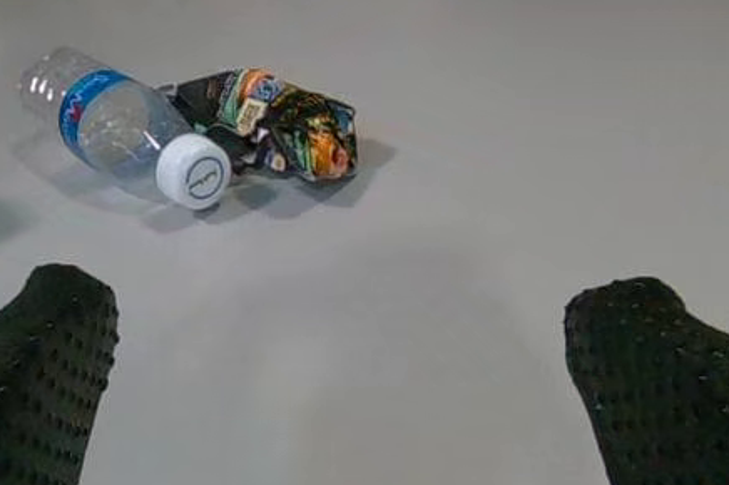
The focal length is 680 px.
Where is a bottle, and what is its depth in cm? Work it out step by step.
Location: (121, 126)
Opposite edges: (99, 170), (153, 89)
Apparent size = sqrt((153 - 99)**2 + (170 - 89)**2) = 97 px
Physical size ~ 4.6 cm
Depth = focal length * physical size / apparent size = 680 * 4.6 / 97 = 32.2 cm
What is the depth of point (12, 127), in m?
0.422
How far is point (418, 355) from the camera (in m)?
0.211
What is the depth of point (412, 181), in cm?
29.2
